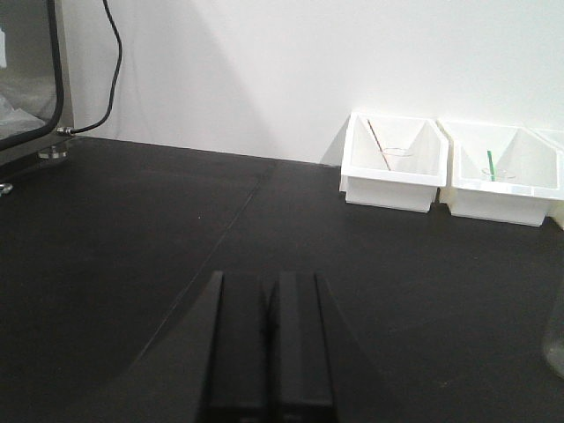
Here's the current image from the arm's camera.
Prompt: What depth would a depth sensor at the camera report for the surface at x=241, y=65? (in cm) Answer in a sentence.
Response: From the viewpoint of this photo, the surface at x=241, y=65 is 86.5 cm away.

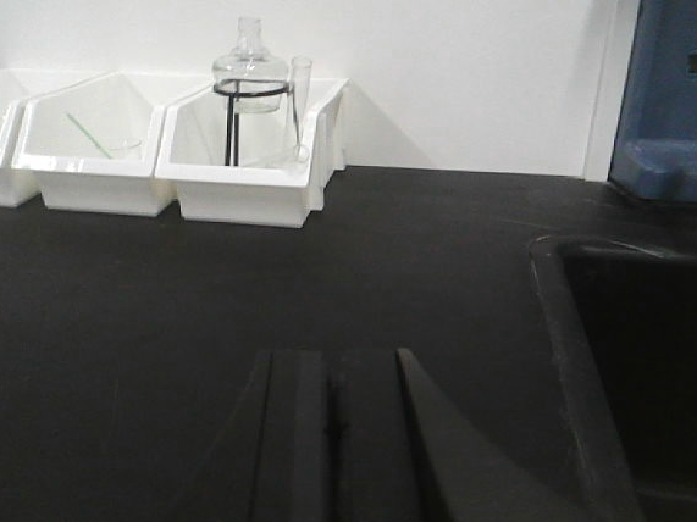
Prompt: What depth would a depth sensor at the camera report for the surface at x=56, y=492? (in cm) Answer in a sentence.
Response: From the viewpoint of this photo, the surface at x=56, y=492 is 32.2 cm away.

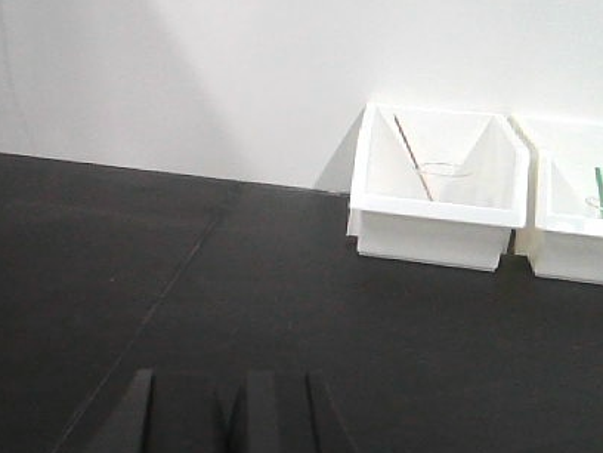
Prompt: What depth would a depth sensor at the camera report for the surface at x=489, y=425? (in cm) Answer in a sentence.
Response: From the viewpoint of this photo, the surface at x=489, y=425 is 45.6 cm away.

